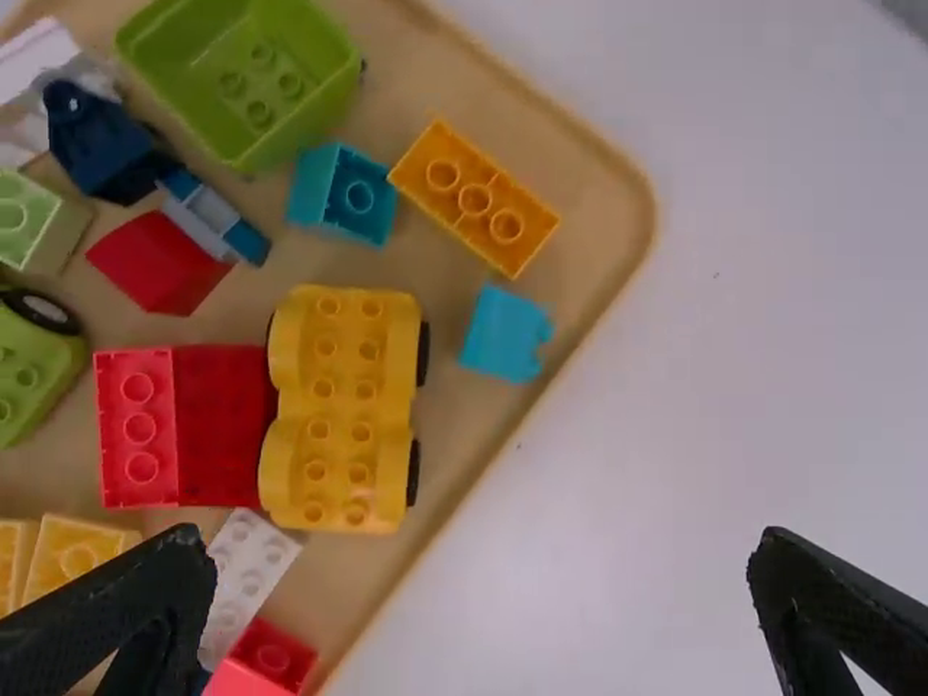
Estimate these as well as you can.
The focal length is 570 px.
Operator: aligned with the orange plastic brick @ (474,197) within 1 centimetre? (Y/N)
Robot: N
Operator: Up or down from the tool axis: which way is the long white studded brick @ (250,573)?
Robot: down
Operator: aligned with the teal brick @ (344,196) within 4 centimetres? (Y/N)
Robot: N
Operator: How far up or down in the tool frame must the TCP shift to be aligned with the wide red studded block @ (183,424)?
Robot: 5 centimetres down
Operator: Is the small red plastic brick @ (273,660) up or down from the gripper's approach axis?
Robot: down
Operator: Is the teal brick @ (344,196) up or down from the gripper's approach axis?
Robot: up
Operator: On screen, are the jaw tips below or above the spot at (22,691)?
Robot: above
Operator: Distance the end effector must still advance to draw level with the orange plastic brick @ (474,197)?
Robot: ~16 centimetres
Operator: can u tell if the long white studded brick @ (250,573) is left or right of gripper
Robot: left
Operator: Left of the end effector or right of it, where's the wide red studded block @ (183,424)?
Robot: left
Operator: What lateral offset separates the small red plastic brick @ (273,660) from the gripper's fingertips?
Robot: 8 centimetres left
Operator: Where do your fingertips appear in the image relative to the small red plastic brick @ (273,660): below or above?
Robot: above
